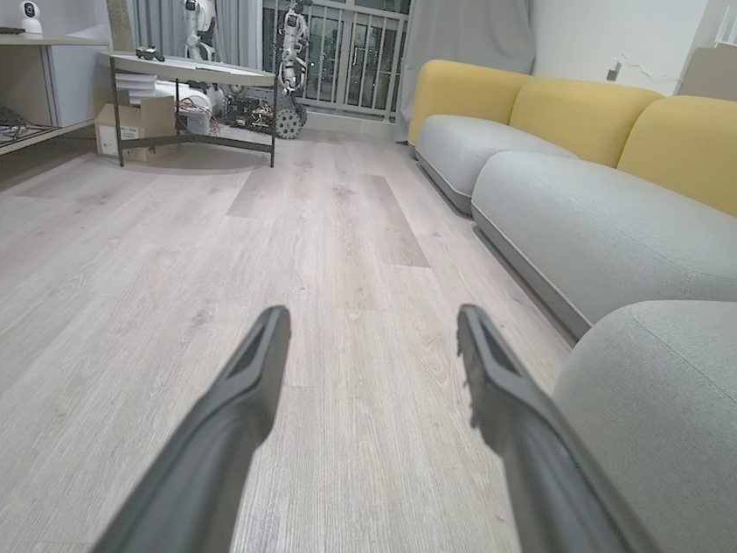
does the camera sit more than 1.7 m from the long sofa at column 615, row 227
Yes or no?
no
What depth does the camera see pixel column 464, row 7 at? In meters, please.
around 3.22 m
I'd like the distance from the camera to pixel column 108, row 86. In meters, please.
around 1.98 m
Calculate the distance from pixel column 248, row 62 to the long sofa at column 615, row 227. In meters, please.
around 3.20 m
